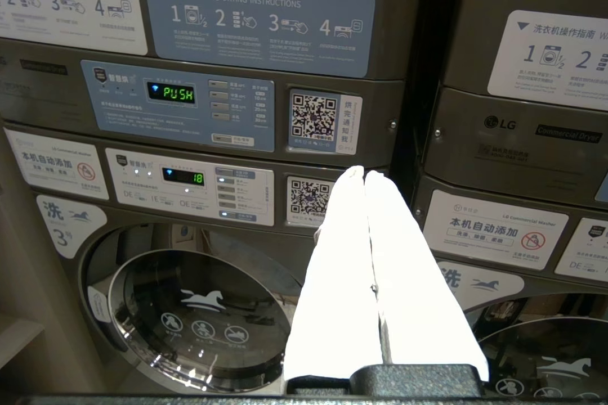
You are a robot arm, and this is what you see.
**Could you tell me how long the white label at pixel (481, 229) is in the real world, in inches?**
Approximately 7.6 inches.

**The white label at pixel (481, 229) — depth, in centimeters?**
Approximately 56.4 centimeters.

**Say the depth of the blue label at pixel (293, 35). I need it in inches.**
Approximately 18.3 inches.

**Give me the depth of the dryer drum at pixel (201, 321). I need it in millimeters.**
Approximately 804 millimeters.

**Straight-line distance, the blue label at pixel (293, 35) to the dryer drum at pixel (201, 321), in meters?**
Approximately 0.618 meters.

